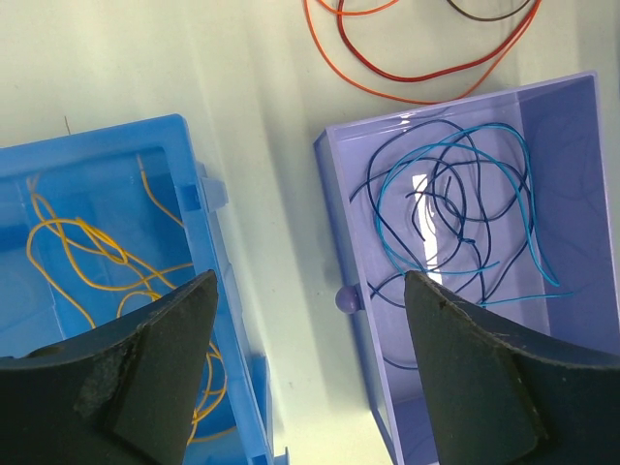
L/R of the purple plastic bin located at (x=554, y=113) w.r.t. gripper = right
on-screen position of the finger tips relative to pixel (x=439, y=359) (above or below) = above
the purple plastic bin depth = 259 mm
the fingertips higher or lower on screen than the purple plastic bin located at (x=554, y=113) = lower
